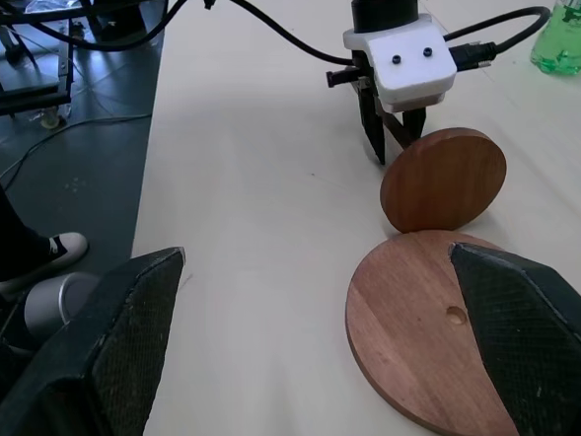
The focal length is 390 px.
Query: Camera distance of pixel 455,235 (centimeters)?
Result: 29.2
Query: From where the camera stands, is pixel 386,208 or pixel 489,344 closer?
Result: pixel 489,344
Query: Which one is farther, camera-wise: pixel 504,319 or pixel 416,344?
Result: pixel 416,344
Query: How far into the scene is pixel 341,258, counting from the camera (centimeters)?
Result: 29.7
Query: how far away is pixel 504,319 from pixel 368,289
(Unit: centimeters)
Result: 18.7
